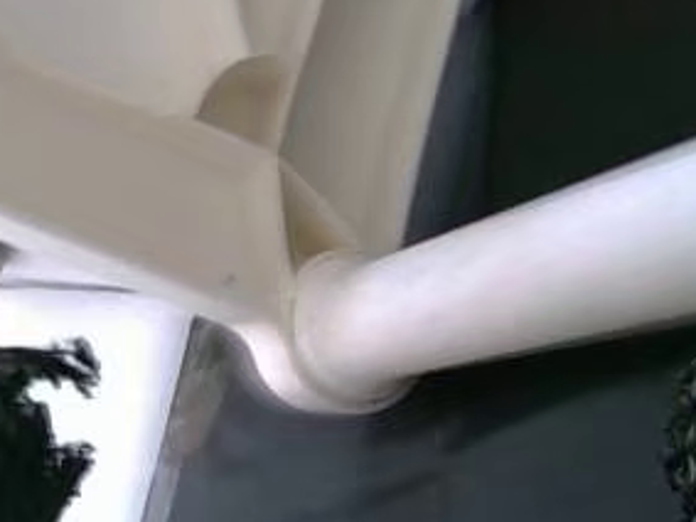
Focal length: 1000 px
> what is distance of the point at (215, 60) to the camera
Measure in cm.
around 33.4 cm
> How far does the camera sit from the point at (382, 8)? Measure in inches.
around 14.7 in
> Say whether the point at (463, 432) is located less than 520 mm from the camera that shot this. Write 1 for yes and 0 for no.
1
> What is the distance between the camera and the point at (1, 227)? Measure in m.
around 0.298 m
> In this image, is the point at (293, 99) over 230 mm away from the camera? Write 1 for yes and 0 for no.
1
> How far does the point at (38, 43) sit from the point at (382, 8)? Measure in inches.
around 4.9 in
